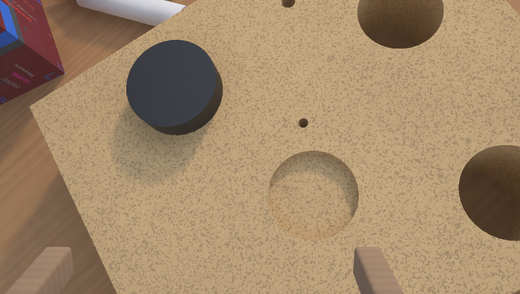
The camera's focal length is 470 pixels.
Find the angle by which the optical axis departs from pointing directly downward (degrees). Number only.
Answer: 17
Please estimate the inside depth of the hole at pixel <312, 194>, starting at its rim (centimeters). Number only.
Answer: 0.5
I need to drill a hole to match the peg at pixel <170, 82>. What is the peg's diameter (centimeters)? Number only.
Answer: 4.0
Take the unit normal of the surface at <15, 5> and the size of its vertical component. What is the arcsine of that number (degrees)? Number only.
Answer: 0
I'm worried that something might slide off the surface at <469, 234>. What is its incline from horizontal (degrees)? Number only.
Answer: 0
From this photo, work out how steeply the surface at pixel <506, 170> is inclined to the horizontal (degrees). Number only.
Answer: 90
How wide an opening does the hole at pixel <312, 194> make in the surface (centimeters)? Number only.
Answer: 3.7
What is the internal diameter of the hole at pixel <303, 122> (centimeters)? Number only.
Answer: 0.4
